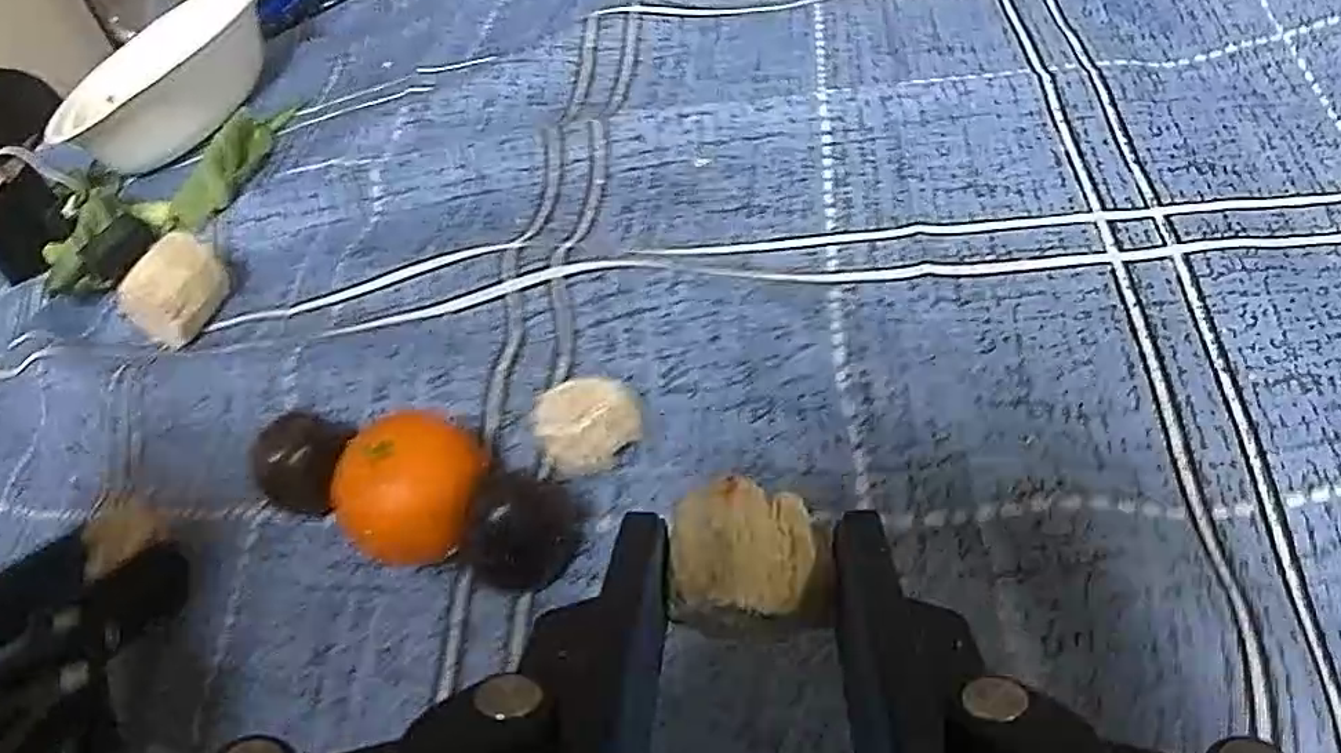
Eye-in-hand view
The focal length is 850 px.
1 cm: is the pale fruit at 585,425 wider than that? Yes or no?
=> yes
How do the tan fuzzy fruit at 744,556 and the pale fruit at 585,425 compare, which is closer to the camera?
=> the tan fuzzy fruit
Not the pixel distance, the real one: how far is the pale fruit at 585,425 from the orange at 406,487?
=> 4.1 cm
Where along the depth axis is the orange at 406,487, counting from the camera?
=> 16.5 cm
